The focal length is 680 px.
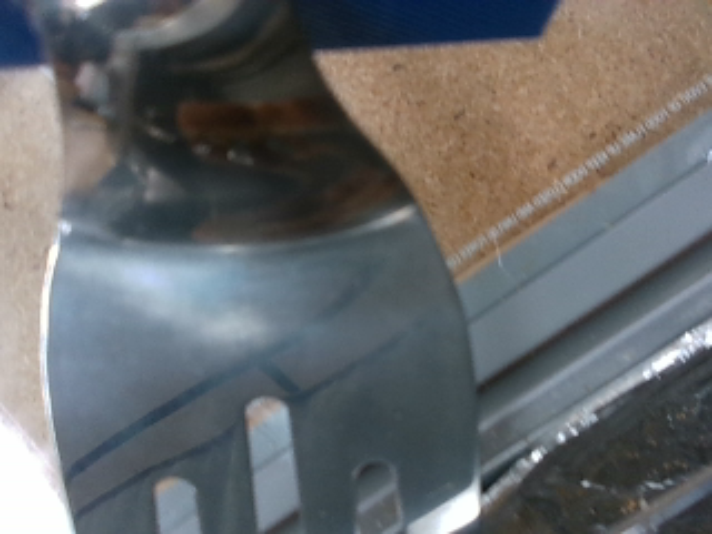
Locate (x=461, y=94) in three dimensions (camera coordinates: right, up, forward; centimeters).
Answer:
(3.0, 5.4, 21.6)

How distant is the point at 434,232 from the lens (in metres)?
0.225

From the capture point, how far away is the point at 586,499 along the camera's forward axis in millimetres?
173

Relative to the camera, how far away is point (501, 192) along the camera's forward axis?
22.3cm

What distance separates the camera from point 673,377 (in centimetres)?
14.9

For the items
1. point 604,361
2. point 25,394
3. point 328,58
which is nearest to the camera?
point 604,361

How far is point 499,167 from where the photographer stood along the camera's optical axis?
22.1 cm

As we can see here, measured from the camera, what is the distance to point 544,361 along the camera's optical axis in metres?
0.156

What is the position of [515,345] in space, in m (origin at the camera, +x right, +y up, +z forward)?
(0.035, -0.019, 0.161)

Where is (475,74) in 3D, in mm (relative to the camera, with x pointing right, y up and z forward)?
(34, 59, 214)

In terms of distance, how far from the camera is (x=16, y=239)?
0.224 meters

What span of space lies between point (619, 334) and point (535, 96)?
3.75 inches

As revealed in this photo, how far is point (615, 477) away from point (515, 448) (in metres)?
0.039

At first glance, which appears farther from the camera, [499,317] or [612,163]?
[612,163]

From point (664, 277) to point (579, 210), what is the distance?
0.024 metres

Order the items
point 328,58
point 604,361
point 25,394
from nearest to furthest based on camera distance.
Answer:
point 604,361 → point 328,58 → point 25,394

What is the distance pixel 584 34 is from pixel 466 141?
0.048 metres

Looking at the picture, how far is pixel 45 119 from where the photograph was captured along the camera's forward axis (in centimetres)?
21.5

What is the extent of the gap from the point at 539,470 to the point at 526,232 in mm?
55

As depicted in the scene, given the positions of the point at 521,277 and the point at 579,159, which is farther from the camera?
the point at 579,159

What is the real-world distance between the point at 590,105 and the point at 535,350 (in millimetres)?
96

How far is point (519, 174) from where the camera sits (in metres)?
0.222

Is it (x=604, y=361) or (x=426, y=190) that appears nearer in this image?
(x=604, y=361)
